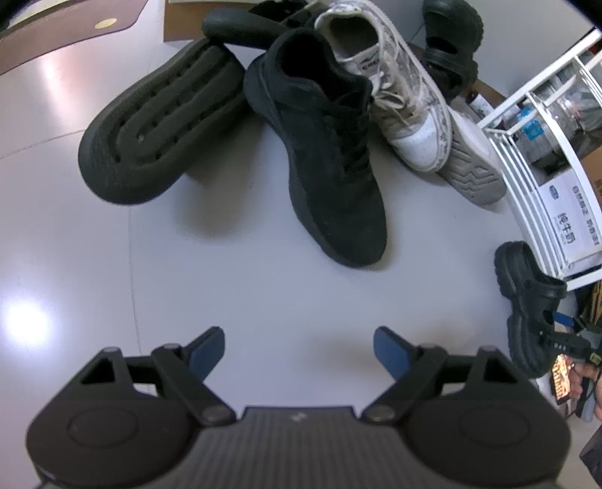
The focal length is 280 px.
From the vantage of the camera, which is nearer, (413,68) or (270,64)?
(270,64)

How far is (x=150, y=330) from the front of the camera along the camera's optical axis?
0.239m

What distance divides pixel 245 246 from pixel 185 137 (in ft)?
0.426

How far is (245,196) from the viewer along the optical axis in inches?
12.14

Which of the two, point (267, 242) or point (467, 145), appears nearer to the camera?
point (267, 242)

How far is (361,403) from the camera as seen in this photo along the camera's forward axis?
0.924ft

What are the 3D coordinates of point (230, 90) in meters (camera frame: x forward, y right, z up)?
(0.275, -0.077, 0.205)

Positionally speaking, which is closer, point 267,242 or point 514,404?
point 514,404

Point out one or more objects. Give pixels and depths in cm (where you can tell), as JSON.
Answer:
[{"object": "white patterned sneaker", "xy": [395, 98], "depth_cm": 29.0}, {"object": "upright black suede lace-up sneaker", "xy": [331, 158]}, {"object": "glossy pale grey floor", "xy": [233, 285], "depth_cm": 27.8}, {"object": "black clog", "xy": [451, 41]}, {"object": "brown mat", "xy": [67, 34]}]

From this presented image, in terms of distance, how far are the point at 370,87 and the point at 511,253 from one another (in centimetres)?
38.2

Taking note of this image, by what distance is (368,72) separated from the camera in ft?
0.891

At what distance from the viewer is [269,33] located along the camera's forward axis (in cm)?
23.1

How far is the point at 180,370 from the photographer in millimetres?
77

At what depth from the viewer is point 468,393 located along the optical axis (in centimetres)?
6.0

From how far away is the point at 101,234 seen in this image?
0.246 metres

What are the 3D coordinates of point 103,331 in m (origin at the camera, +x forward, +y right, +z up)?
(0.222, -0.191, -0.066)

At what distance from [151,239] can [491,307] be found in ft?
1.697

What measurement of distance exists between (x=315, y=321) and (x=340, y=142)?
7.27 inches
